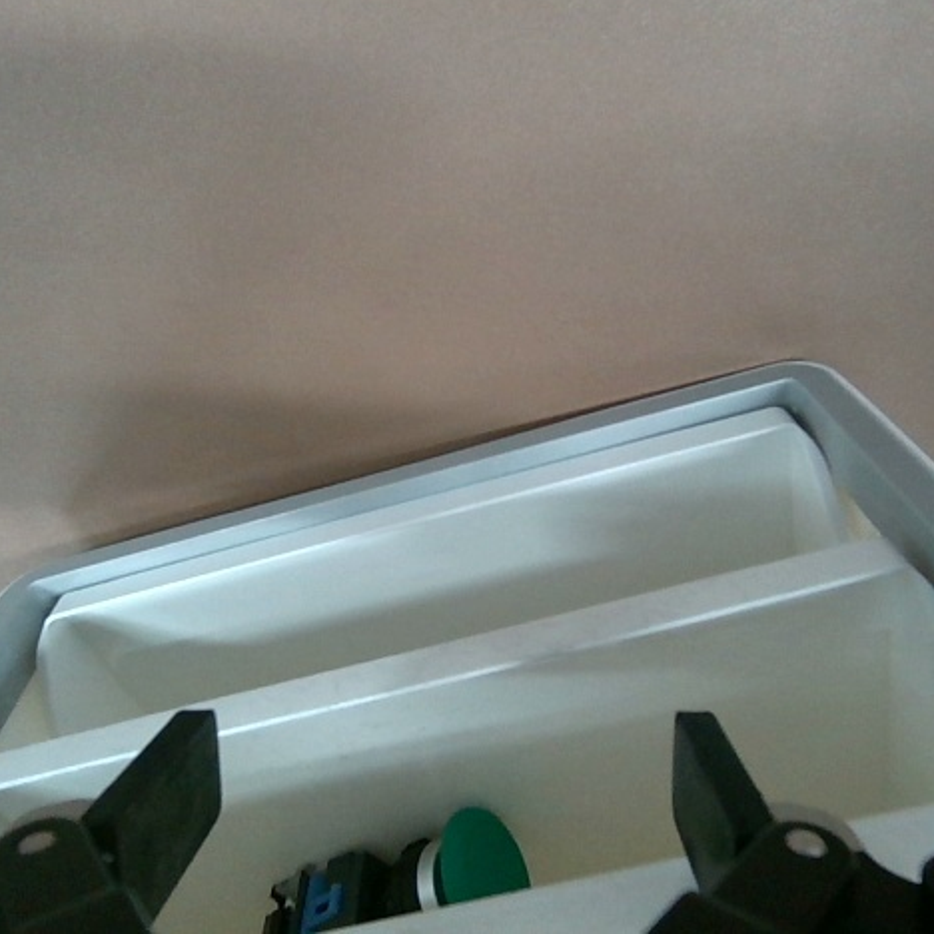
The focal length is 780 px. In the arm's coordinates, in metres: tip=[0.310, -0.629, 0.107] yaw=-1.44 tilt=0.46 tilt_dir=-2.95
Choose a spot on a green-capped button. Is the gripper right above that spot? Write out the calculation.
Green-capped button: at (460, 855)
Going straight down, the gripper lands at: (448, 661)
Gap right in the picture ≈ 0.001 m
Gap up in the picture ≈ -0.063 m
Picture right, in the arm's axes = (cos(yaw), sin(yaw)) = (cos(-1.44), sin(-1.44)) = (0.130, -0.991)
Picture up, in the arm's axes = (-sin(yaw), cos(yaw)) = (0.991, 0.130)
Move = gap right × picture right + gap up × picture up = 0.001 × (0.130, -0.991) + (-0.063) × (0.991, 0.130) = (-0.062, -0.009) m
Goal = tip + move = (0.310, -0.629) + (-0.062, -0.009) = (0.248, -0.638) m
Distance to move = √((-0.062)² + (-0.009)²) = 0.063 m
Lined up (within 0.02 m)? 0.063 ≥ 0.02, so no
